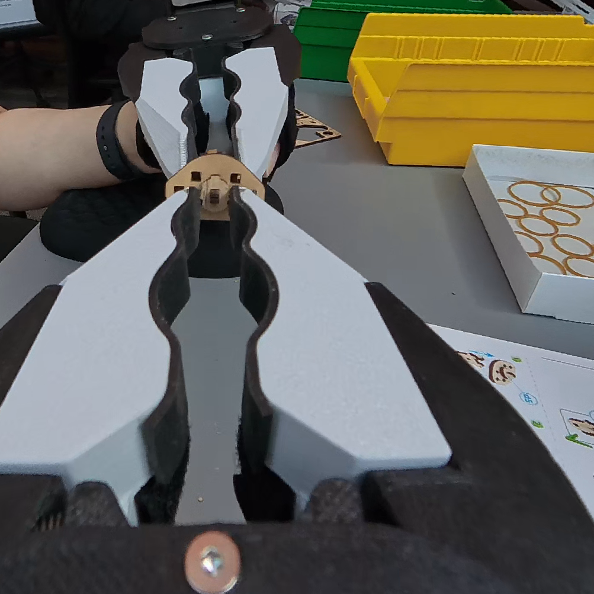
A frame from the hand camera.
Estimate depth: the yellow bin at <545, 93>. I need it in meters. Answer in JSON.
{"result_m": 0.428}
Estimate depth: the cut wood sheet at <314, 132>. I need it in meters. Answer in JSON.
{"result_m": 0.520}
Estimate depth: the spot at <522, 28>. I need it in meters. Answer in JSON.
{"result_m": 0.570}
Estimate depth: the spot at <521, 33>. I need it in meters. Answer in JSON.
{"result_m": 0.573}
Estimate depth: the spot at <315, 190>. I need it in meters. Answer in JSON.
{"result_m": 0.428}
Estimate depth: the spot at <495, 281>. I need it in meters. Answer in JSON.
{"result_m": 0.355}
